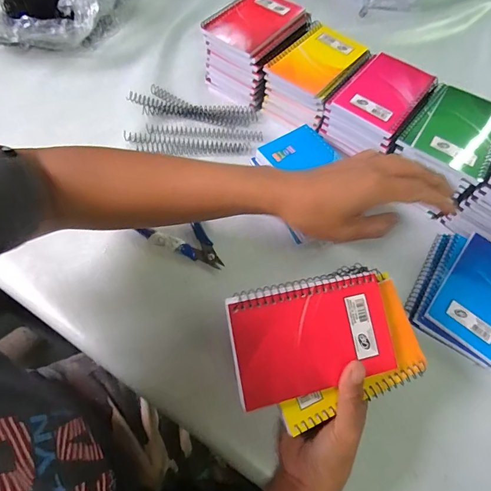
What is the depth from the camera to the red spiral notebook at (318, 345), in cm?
29.1
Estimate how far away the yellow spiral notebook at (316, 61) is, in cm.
48.1
